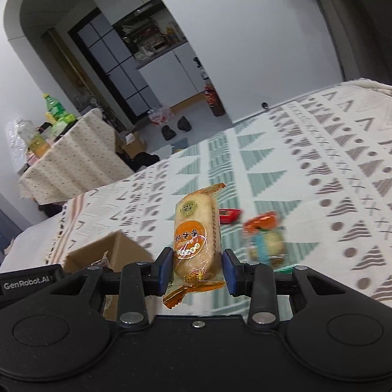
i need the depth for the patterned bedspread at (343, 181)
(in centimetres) 28.8 cm
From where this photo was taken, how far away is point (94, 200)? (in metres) 0.742 m
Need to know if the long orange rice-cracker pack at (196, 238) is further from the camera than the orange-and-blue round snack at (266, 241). no
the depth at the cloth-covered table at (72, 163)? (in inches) 33.8 in
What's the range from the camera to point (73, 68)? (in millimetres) 2539 mm
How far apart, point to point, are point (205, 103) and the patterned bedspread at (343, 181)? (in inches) 88.4 in
